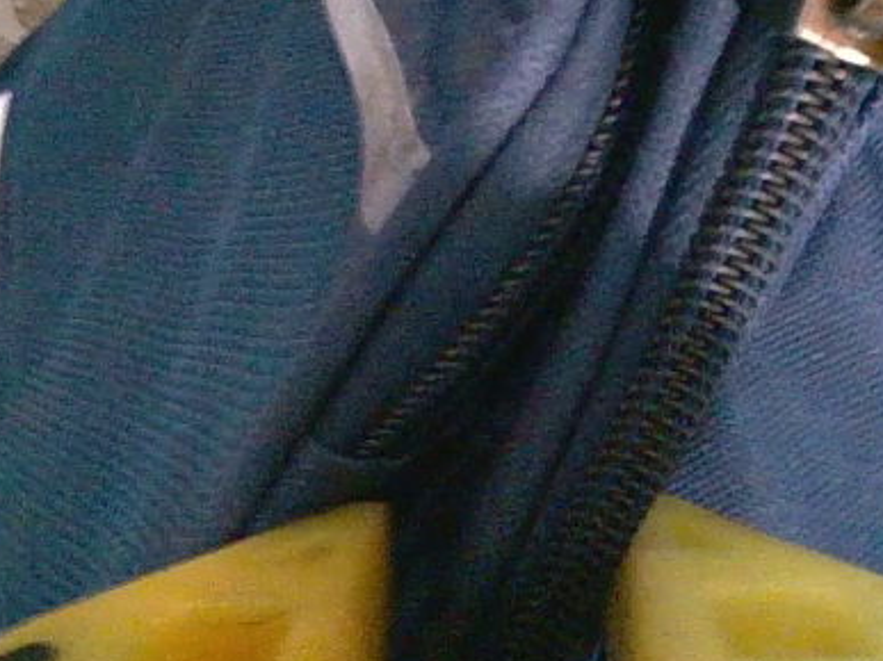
Operator: For the zip track at pixel (703, 286), what's the left/right correction for the gripper, in centimeters? Round it. Say it as you would aloud.
Robot: Right: two centimetres.
Operator: At what distance from the camera does the zip track at pixel (703, 286) appear, in centimeters? Round it. Say it as you would aloud.
Robot: Eight centimetres.
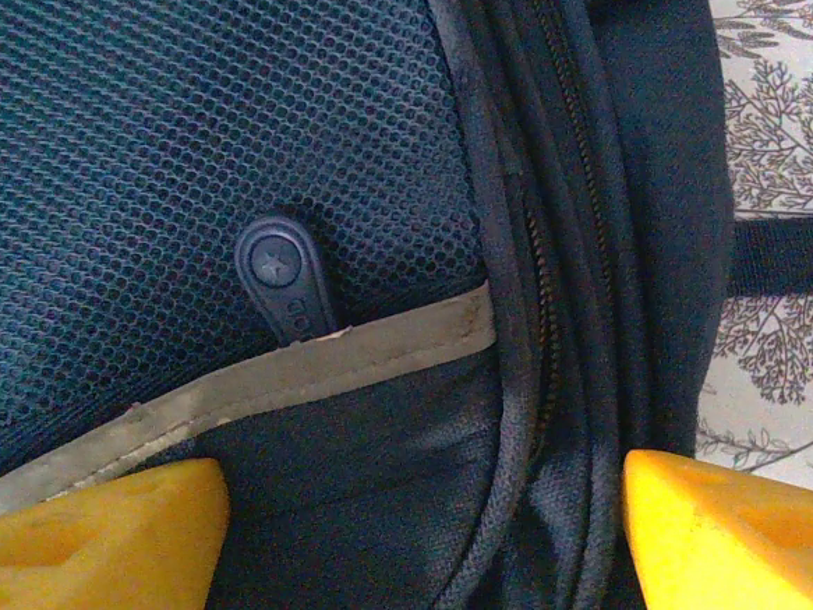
Operator: For the pale grey trim strip at pixel (258, 384), what's the left/right correction for the gripper, in centimeters? Round it. Say it as you would aloud.
Robot: Left: three centimetres.
Operator: At what distance from the camera does the pale grey trim strip at pixel (258, 384) appear, in centimeters? Round it. Say it as you would aloud.
Robot: Nine centimetres.
